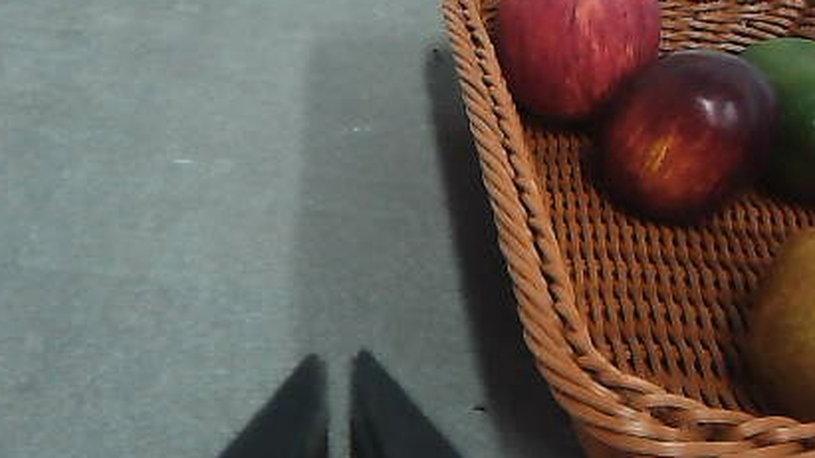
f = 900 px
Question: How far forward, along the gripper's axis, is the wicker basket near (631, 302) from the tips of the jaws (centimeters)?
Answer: Still 17.1cm.

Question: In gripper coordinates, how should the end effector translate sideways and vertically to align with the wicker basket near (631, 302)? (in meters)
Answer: It's 0.100m to the right and 0.083m down.

